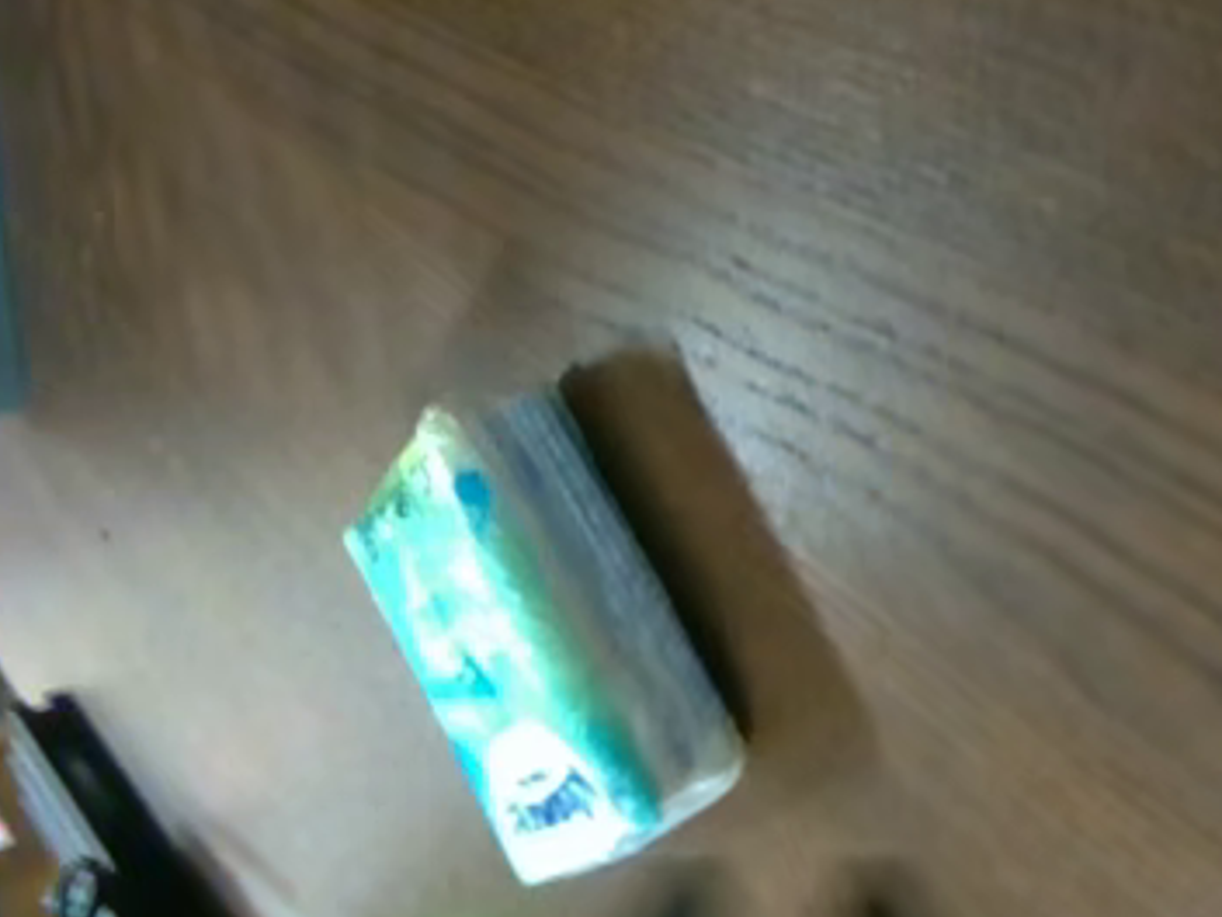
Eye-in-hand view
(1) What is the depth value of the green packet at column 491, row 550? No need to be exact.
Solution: 18 cm
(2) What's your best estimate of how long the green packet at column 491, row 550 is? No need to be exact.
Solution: 8 cm
